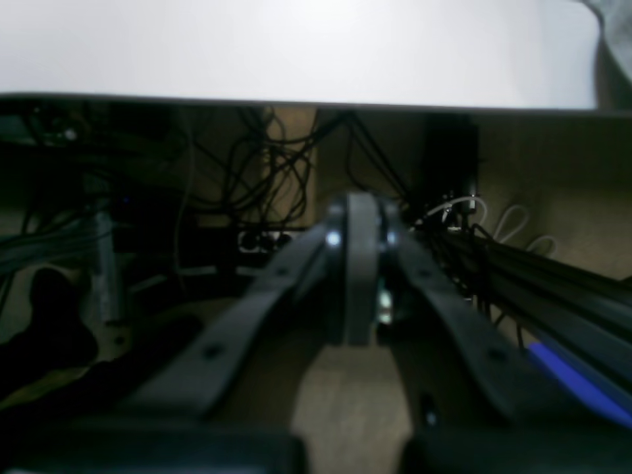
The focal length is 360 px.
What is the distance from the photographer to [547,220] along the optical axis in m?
0.872

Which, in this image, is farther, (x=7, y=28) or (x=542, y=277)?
(x=542, y=277)

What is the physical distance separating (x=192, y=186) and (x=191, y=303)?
0.303 m

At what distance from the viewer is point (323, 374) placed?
3.078 ft

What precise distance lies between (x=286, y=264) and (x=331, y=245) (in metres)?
0.014

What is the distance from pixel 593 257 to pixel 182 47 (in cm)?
106.6

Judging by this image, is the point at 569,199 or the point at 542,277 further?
the point at 569,199

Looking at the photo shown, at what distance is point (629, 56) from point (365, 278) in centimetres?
12.5

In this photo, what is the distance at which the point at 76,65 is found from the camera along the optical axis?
0.510ft

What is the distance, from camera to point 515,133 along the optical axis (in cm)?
86.6

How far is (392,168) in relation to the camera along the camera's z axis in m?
0.870

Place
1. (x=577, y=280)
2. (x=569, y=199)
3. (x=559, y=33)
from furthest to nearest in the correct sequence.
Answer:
(x=569, y=199) > (x=577, y=280) > (x=559, y=33)

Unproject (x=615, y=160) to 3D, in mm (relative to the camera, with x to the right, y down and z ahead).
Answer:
(766, -197, 834)

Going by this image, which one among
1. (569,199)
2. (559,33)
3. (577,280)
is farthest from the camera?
(569,199)

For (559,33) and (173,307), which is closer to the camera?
(559,33)

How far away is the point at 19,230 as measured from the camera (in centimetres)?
101.7

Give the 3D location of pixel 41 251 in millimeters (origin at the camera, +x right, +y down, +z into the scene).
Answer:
(-532, 28, 755)

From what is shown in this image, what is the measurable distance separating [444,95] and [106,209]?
0.950 meters

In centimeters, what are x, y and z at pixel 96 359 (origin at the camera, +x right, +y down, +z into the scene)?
(-57.6, 32.6, 100.7)

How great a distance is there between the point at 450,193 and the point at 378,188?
0.175 meters

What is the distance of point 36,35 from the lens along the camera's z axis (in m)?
0.156

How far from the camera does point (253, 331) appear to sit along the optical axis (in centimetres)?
6.9

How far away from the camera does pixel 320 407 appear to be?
0.942 m
